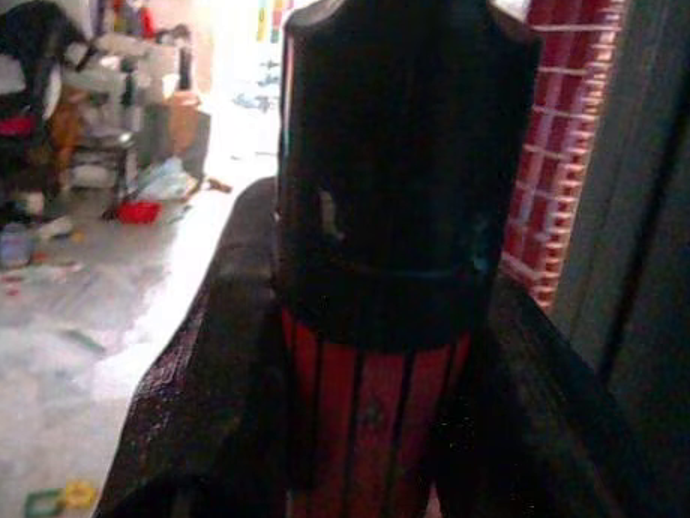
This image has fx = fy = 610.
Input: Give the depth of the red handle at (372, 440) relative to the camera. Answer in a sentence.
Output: The camera is 7cm from the red handle at (372, 440).
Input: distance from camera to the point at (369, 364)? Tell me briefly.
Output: Approximately 6cm.
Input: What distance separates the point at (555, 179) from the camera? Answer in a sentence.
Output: Its depth is about 72cm.
